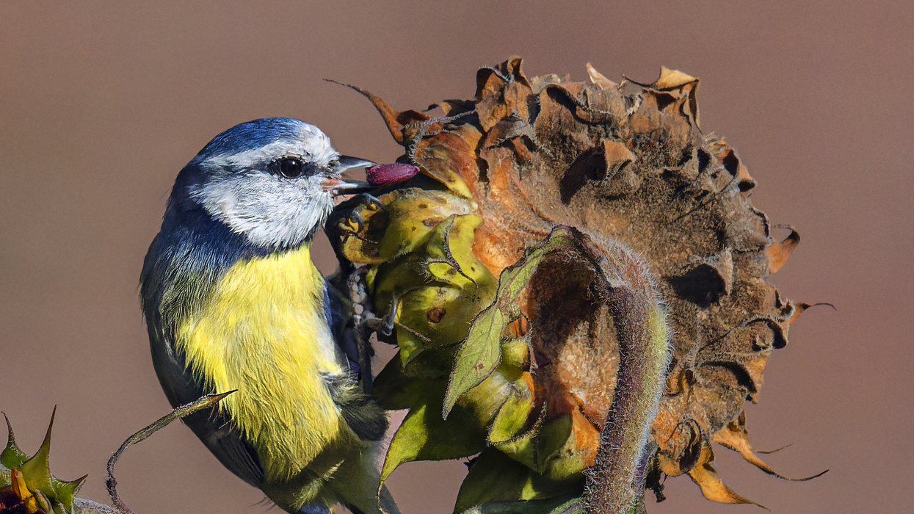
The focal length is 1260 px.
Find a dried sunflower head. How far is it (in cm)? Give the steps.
Location: (550, 292)
Opposite edges: (477, 78), (719, 501)
Apparent size = sqrt((719 - 477)^2 + (501 - 78)^2) = 487 px
Physical size ≈ 12.6 cm
Distance = focal length * physical size / apparent size = 1260 * 12.6 / 487 = 32.6 cm
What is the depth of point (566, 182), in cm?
32.9
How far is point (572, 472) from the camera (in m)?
0.319
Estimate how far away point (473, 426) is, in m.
0.321
